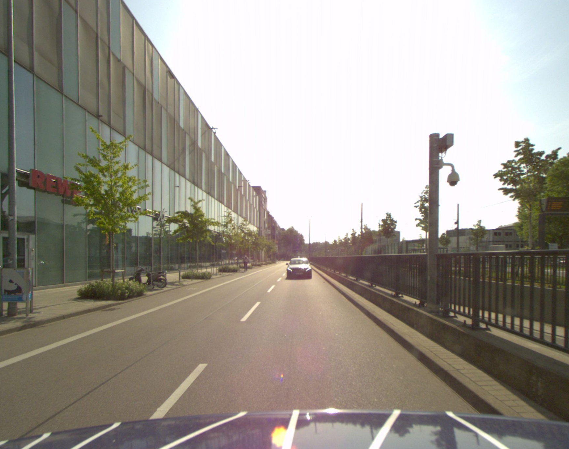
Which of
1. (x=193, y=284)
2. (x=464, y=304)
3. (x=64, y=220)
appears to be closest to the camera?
(x=464, y=304)

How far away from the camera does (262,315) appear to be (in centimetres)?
822

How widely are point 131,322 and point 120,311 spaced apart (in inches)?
95.6

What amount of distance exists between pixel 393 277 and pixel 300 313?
2.88m

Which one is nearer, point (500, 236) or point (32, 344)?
point (32, 344)

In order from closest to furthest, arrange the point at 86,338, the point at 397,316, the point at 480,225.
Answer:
the point at 397,316, the point at 86,338, the point at 480,225

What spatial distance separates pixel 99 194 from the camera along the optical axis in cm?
1212

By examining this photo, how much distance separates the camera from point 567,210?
12.2 metres

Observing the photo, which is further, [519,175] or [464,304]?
[519,175]

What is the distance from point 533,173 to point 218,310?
13.3 metres

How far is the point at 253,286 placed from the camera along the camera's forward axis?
1690 cm

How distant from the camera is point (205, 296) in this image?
13.0 meters

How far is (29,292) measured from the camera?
835 centimetres

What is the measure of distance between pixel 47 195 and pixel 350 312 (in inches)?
561

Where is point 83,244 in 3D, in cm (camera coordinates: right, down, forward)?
(-1032, 110, 1585)

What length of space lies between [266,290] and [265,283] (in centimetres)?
403

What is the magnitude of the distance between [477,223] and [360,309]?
41.5 m

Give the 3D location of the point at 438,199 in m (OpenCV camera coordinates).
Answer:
(2.60, -0.41, 4.99)

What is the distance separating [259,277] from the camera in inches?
937

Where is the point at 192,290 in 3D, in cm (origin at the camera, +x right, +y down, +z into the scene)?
(-472, 348, 1535)

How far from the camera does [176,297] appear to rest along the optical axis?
1306cm

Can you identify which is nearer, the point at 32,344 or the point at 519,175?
the point at 32,344

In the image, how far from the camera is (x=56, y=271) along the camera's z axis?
46.4 ft
